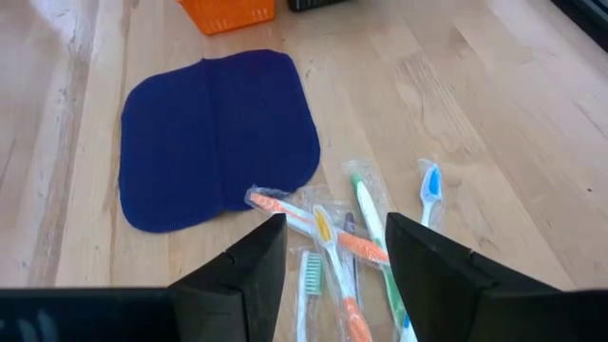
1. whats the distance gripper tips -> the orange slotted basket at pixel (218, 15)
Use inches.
12.8
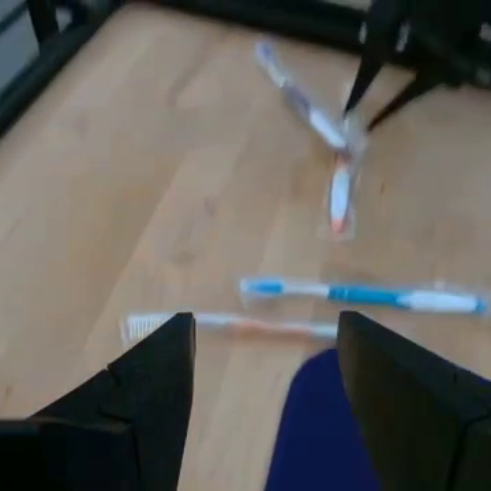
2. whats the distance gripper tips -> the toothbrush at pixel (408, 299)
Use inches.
9.6
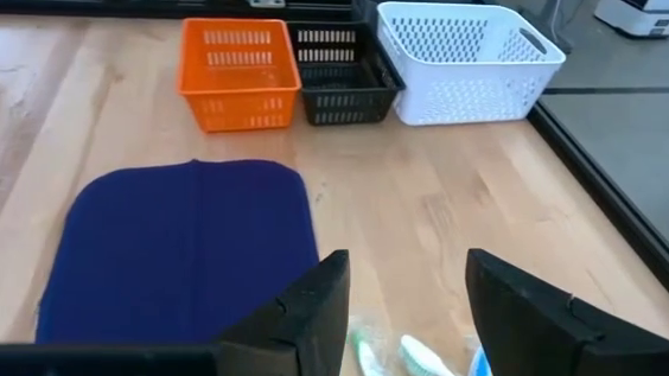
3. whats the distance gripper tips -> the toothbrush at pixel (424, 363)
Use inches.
6.4
